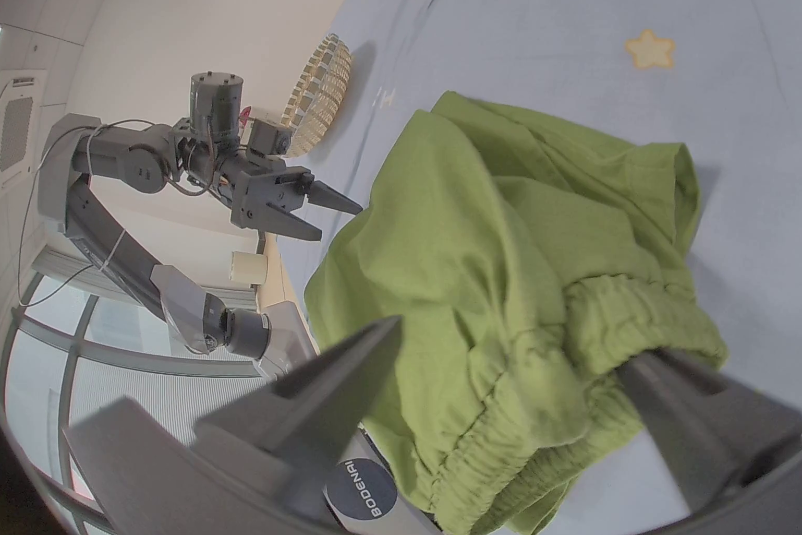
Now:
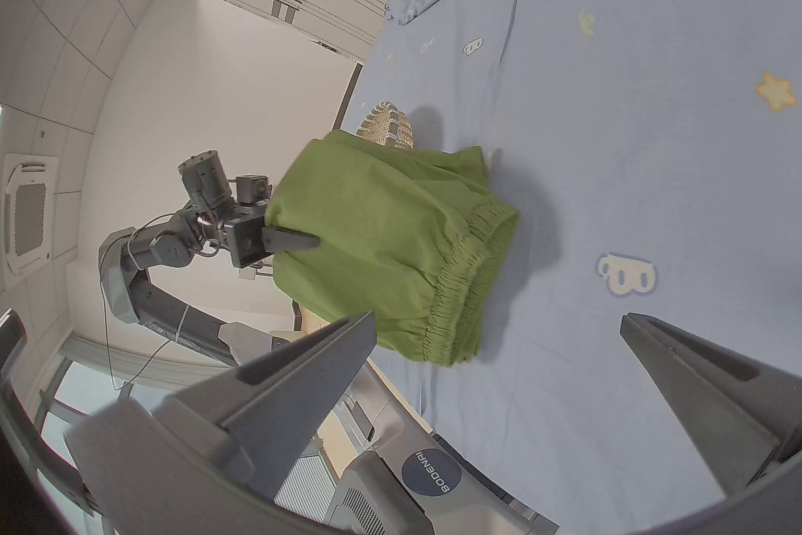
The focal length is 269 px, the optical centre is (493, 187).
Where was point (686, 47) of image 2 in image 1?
[574, 2]
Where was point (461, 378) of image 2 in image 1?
hidden
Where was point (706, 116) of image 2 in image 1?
[562, 70]
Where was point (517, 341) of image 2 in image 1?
hidden
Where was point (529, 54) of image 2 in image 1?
[451, 0]
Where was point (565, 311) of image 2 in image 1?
hidden
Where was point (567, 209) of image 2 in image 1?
hidden
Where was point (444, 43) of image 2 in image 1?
out of view
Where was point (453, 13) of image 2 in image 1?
out of view
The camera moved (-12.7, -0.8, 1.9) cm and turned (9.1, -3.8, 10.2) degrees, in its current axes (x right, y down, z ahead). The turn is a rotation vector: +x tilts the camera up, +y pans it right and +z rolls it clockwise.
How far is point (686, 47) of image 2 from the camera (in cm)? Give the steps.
Same point in image 1: (574, 2)
Lens distortion: too large to triangulate
Estimated depth ≈ 20.8 cm
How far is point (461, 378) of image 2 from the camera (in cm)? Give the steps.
Same point in image 1: hidden, so can't triangulate
Estimated depth ≈ 28.6 cm
